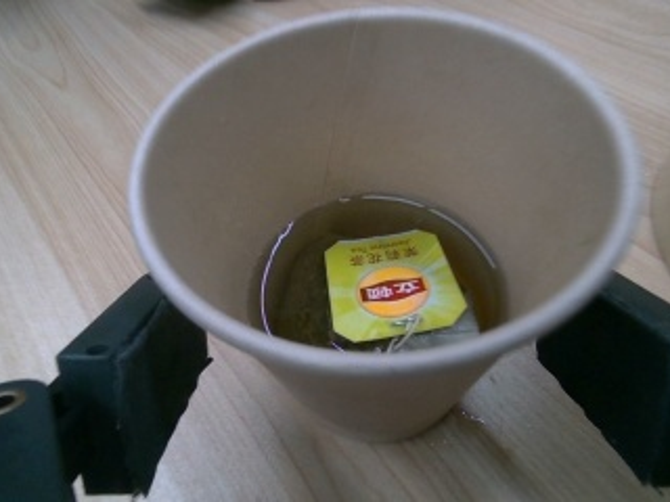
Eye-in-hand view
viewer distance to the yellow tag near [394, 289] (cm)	10.6
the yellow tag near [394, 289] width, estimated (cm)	2.6
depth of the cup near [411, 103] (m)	0.100
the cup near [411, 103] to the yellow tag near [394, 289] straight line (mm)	42
